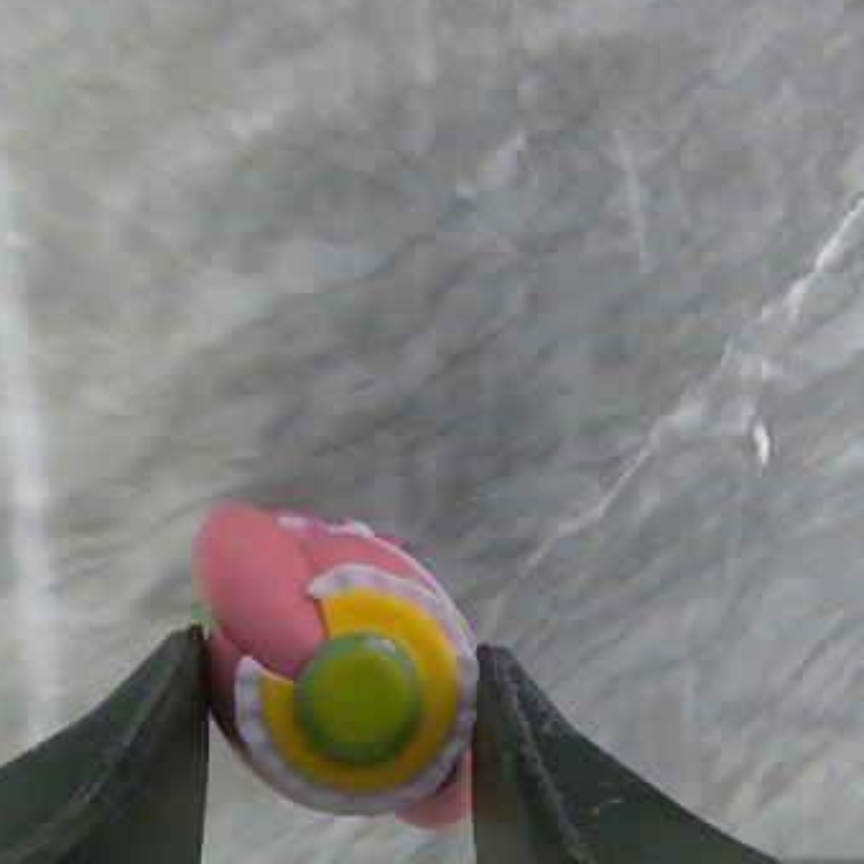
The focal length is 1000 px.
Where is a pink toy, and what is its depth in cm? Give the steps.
Pixel: (340, 653)
Edges: (324, 808), (342, 523)
Size in pixels = sqrt((342 - 324)^2 + (808 - 523)^2) = 286 px
True size ≈ 4.0 cm
Distance = focal length * true size / size in pixels = 1000 * 4.0 / 286 = 14.0 cm
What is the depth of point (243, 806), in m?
0.210
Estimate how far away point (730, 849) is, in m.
0.076
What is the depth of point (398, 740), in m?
0.132
